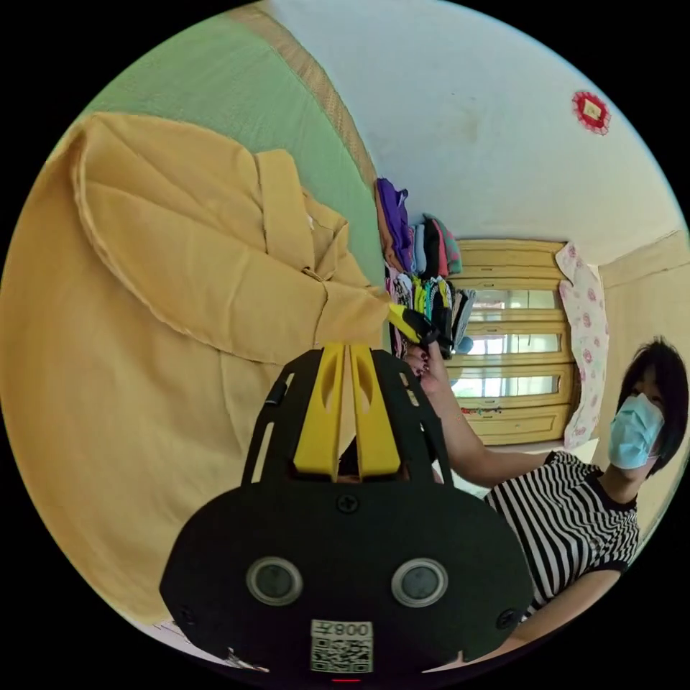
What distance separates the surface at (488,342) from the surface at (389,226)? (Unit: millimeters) 1742 millimeters
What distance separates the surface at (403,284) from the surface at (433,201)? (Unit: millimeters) 928 millimeters
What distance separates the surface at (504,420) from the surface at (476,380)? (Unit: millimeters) 625 millimeters
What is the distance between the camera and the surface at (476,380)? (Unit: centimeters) 195.7 centimeters
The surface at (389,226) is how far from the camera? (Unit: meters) 0.866 meters
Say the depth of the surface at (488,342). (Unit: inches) 74.0 inches
